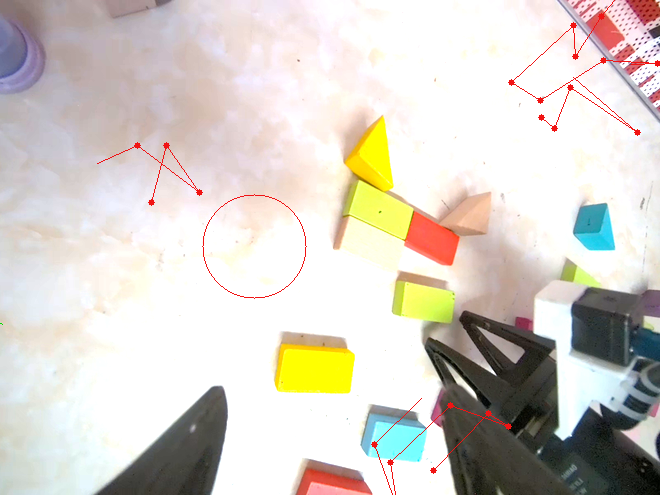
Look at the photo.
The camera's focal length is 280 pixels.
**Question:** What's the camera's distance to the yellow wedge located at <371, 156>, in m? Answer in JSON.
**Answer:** {"value_m": 0.223}

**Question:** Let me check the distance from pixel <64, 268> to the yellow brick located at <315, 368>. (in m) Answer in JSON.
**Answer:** {"value_m": 0.177}

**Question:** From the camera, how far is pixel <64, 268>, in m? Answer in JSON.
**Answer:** {"value_m": 0.177}

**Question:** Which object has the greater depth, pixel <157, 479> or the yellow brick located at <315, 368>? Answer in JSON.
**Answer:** {"value": "yellow brick located at <315, 368>"}

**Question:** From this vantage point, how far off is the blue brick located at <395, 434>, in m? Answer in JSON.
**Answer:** {"value_m": 0.245}

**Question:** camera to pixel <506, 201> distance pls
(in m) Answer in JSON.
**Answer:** {"value_m": 0.320}

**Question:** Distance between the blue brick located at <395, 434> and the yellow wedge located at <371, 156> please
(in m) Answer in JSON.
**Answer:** {"value_m": 0.224}

